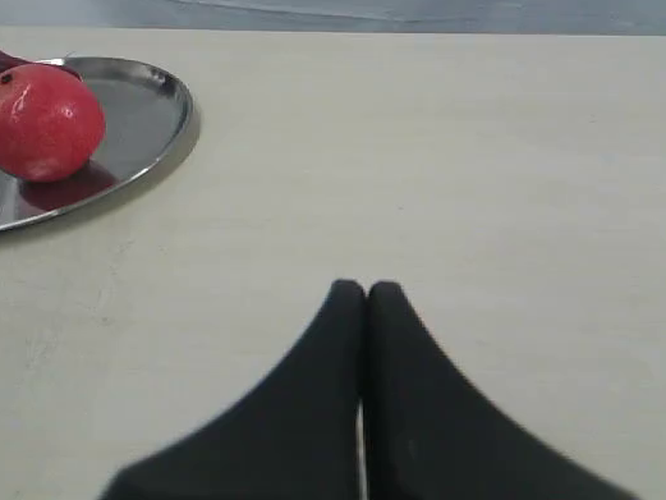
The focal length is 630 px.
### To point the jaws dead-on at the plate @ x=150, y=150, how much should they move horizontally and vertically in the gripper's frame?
It's 153 mm to the left and 82 mm down in the gripper's frame.

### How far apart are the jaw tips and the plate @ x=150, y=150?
It measures 404 mm.

